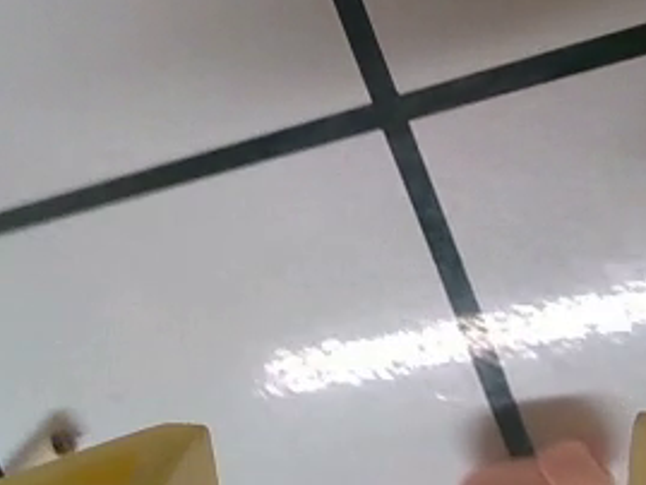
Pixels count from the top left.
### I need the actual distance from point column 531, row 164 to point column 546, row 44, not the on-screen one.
1.7cm.

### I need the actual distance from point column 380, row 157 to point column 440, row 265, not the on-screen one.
1.8cm.

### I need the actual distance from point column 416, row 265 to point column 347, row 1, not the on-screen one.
4.0cm.

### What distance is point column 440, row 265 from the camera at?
13.8cm.

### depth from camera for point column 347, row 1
12.4cm.

